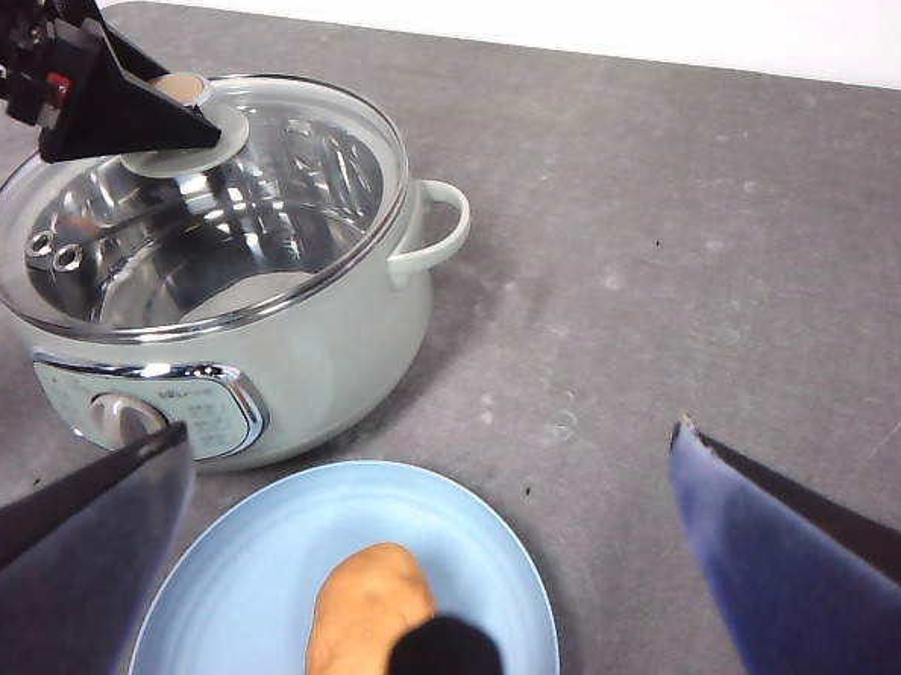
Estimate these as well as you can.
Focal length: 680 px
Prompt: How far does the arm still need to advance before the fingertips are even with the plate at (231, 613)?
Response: 0.158 m.

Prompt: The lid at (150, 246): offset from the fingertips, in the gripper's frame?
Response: The fingertips will meet the lid at (150, 246) after a gripper-frame move of 0.194 m left, 0.059 m down and 0.342 m forward.

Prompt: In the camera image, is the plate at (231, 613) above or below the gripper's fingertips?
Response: The plate at (231, 613) appears below the gripper's fingertips in the camera image.

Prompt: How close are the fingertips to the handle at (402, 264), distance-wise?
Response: I'd put it at 0.238 m.

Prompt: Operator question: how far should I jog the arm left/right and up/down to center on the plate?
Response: I'd say 0.104 m left and 0.202 m down.

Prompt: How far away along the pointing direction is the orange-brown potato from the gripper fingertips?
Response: Roughly 0.118 m.

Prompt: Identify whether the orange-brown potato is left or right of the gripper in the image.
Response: Should be left.

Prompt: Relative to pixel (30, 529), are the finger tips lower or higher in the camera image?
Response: The finger tips are higher in the camera image.

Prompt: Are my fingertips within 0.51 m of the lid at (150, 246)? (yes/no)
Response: Yes

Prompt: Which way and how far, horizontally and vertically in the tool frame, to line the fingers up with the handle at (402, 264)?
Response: It's 0.016 m left and 0.038 m down in the gripper's frame.

